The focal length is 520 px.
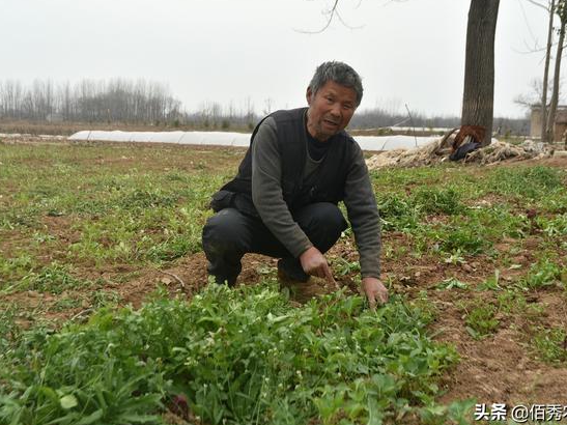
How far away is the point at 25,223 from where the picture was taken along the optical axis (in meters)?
5.07

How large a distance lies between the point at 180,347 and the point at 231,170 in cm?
958

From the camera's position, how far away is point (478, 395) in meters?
1.89

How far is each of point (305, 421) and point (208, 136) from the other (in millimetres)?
28191

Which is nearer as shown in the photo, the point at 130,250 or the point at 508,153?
the point at 130,250

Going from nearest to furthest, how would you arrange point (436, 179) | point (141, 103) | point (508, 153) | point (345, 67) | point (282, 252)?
point (345, 67) < point (282, 252) < point (436, 179) < point (508, 153) < point (141, 103)

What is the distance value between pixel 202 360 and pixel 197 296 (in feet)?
1.07

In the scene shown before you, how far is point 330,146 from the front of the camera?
2.73 meters

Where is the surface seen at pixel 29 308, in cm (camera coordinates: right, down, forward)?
(-132, 50, 271)

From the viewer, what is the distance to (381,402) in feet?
5.51

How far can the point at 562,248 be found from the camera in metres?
3.61

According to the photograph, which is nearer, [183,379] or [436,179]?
[183,379]

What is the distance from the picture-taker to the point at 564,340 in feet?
7.54

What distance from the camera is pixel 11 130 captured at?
128 feet

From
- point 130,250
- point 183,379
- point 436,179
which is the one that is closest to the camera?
point 183,379

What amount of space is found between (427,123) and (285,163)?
162 feet

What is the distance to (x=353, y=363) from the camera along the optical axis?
1903 mm

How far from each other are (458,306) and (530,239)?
1501 millimetres

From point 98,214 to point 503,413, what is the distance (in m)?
4.67

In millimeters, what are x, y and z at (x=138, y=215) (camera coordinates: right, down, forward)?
(-1517, 27, 5452)

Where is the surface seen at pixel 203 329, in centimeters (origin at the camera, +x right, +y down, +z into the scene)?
(-28, 41, 183)

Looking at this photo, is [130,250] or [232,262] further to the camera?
[130,250]

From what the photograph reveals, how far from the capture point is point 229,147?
2442 cm
